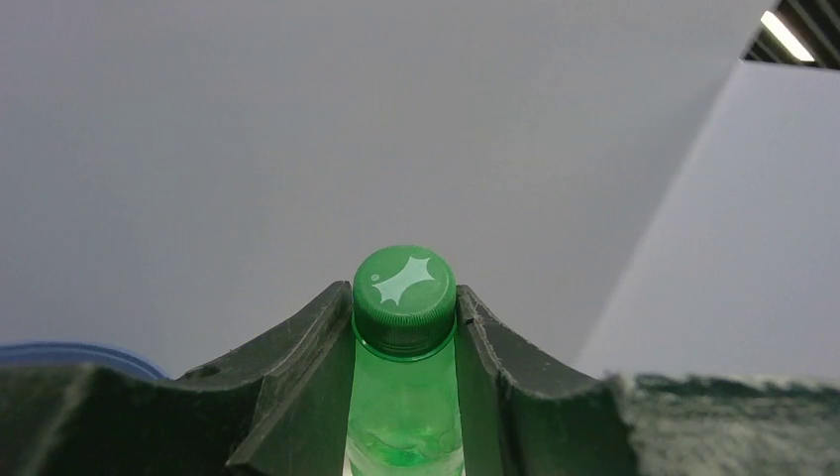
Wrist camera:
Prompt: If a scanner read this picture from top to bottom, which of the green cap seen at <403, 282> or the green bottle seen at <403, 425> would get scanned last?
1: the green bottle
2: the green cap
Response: 1: the green bottle

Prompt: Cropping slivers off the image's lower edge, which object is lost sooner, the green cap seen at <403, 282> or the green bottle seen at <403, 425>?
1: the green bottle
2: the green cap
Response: 1: the green bottle

